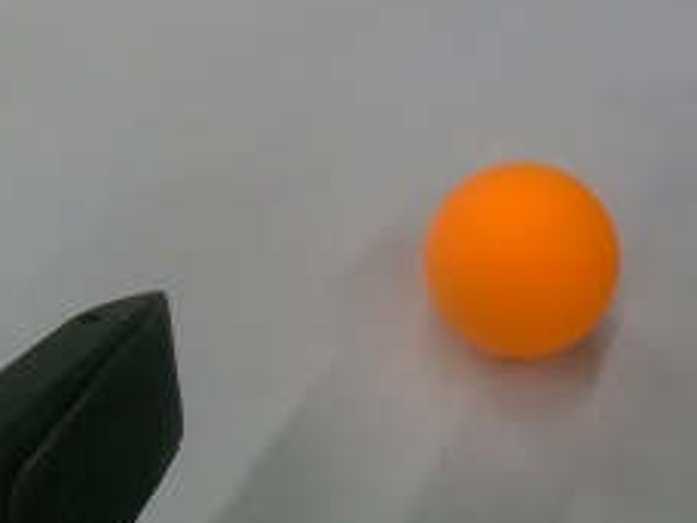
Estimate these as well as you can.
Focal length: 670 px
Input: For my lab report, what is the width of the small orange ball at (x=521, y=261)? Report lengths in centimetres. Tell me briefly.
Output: That'd be about 3.7 centimeters.
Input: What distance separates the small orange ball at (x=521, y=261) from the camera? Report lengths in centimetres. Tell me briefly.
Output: I'd say 12.2 centimeters.
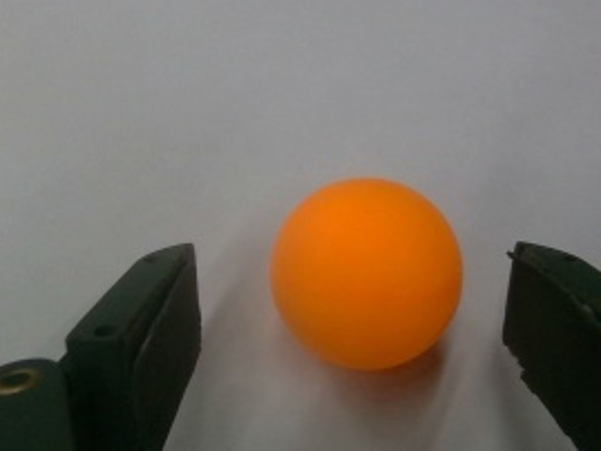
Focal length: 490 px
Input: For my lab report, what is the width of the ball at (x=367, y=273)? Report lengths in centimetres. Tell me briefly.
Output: That'd be about 3.7 centimeters.
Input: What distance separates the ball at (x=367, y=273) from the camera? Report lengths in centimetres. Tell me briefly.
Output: I'd say 8.7 centimeters.
